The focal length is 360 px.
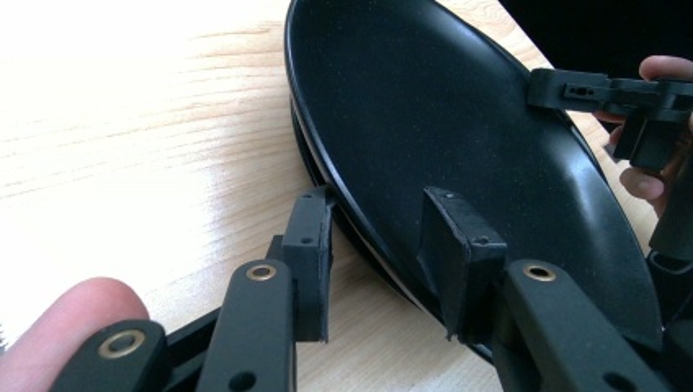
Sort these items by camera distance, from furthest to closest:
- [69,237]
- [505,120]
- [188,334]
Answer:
[505,120]
[69,237]
[188,334]

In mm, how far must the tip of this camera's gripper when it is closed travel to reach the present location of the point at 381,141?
70

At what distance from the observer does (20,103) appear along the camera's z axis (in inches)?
5.20

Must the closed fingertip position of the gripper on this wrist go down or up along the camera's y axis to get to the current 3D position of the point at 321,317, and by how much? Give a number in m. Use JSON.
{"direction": "down", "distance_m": 0.019}

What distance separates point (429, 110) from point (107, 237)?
166 millimetres

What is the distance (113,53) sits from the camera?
15.9cm

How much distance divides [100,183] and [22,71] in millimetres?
56

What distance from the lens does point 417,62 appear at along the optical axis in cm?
21.2

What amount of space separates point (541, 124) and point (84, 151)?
0.245 meters

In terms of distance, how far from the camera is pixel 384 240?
98 mm

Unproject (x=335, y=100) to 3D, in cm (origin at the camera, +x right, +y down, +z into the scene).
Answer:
(-0.5, -4.5, 16.5)

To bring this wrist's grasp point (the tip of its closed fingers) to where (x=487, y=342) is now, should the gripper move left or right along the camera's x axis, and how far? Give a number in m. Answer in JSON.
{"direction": "right", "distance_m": 0.022}

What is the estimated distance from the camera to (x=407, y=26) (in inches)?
8.43

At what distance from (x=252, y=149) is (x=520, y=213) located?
148 millimetres

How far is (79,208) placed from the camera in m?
0.125

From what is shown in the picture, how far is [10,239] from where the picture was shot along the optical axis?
11.2cm

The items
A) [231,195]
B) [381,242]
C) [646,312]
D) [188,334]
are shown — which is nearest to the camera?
[188,334]

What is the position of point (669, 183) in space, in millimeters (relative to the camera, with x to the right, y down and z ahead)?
(209, -8, 228)

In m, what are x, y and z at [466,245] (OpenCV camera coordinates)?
(0.026, 0.011, 0.076)

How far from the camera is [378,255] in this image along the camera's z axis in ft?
0.320

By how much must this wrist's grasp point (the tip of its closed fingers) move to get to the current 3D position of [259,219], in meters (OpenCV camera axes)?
(-0.048, 0.003, 0.041)

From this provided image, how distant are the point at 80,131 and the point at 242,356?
0.132m

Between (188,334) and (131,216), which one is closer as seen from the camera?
(188,334)

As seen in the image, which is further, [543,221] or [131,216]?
[543,221]

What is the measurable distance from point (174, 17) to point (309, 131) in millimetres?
133

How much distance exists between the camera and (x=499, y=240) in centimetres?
7.6

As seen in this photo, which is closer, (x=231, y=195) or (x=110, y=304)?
(x=110, y=304)
